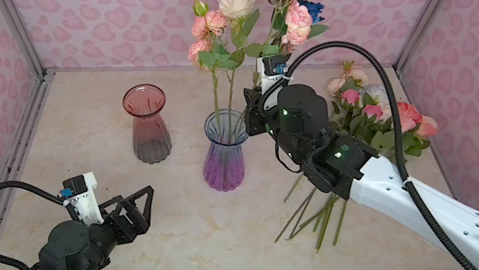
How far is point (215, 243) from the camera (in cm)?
88.1
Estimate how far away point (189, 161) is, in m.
1.022
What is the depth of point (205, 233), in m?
0.891
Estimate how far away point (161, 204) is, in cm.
94.5
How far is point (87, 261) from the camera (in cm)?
56.9
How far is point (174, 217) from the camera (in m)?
0.918
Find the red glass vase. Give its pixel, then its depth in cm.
(152, 143), 93.9 cm
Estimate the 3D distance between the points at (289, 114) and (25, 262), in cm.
45.9
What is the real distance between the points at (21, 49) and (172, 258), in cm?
77.6
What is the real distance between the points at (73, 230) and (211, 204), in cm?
44.0
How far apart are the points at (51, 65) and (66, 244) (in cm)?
85.5
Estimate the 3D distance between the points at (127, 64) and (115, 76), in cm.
6.3
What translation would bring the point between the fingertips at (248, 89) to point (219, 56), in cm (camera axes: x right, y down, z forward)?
-5.9, -6.7, -0.3
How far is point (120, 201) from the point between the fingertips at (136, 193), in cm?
9.3
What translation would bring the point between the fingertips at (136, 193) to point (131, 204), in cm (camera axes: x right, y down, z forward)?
0.9, -0.5, -9.5
